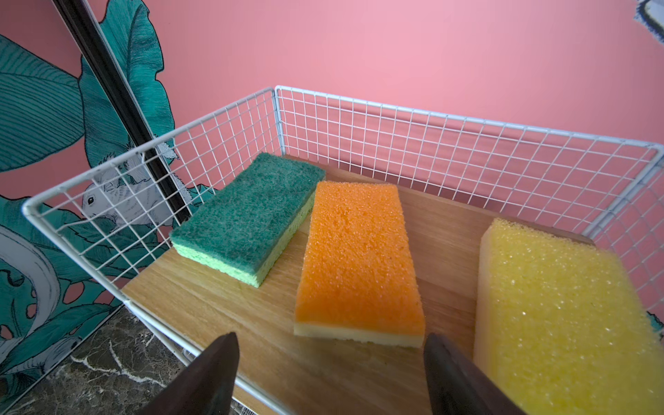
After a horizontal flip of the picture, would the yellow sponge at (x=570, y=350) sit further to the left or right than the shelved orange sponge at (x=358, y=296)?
Left.
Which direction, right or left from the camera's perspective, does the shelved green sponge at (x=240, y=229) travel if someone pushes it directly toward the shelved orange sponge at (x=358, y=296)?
Right.
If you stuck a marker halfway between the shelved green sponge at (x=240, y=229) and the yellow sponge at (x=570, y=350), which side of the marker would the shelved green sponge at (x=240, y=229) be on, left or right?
Left.
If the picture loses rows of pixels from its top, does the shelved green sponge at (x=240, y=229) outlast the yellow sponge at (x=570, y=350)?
No.
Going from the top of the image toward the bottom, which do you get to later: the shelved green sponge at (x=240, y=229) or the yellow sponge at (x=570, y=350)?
The yellow sponge.
